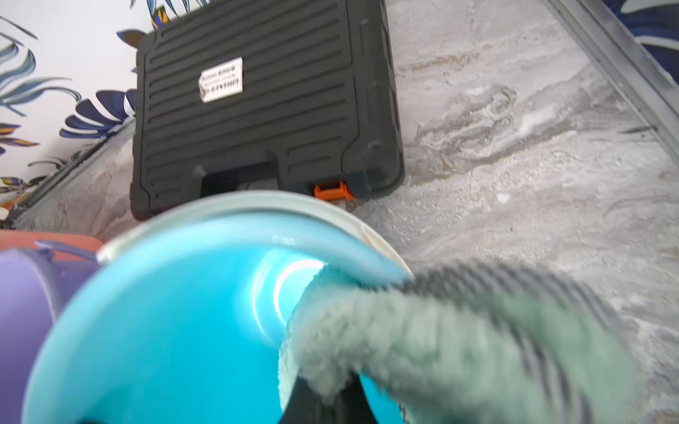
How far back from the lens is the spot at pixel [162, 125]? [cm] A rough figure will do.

Looks like 31 centimeters.

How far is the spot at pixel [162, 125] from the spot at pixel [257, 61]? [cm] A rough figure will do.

Straight line: 15 centimeters.

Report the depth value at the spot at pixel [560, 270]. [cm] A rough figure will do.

About 22 centimeters.

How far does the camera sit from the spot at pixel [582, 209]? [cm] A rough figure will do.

I'd say 23 centimeters.

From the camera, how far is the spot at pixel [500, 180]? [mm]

It's 251 millimeters away.

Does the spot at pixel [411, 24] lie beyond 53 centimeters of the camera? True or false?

false

